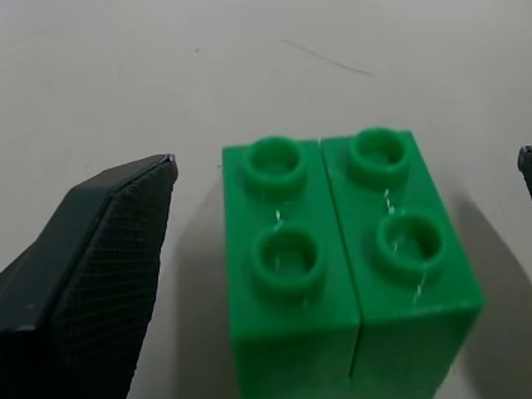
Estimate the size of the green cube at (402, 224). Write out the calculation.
Real size ~ 4.2 cm
Edges: (390, 130), (422, 379)
Size in the image = sqrt((422 - 390)**2 + (379 - 130)**2) = 251 px
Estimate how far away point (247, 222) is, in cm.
7.8
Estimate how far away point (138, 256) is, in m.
0.081
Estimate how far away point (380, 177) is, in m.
0.083
